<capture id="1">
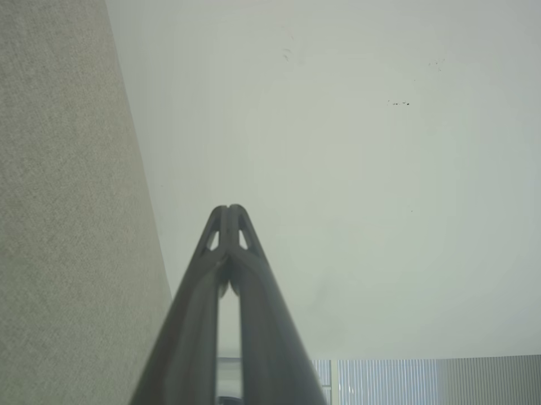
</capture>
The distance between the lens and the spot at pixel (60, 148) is 18.1 cm.
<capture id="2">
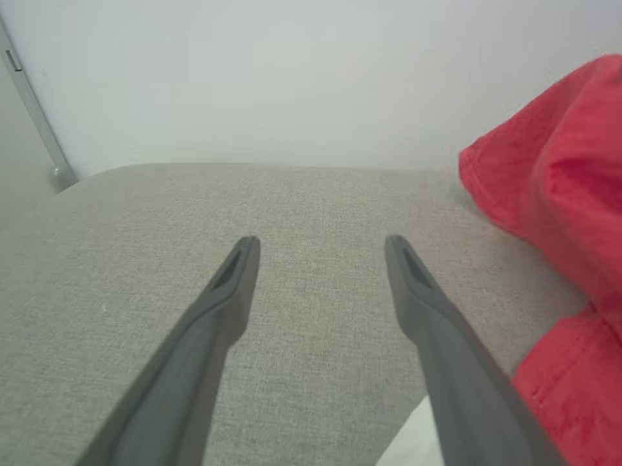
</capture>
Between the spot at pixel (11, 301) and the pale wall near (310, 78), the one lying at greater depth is the pale wall near (310, 78).
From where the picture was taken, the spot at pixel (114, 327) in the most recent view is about 21.2 cm away.
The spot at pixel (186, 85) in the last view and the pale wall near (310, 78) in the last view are 23.0 cm apart.
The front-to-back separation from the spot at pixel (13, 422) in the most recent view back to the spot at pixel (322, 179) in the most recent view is 21.3 cm.
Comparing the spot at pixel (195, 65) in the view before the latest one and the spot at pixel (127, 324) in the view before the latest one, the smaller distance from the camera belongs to the spot at pixel (127, 324) in the view before the latest one.
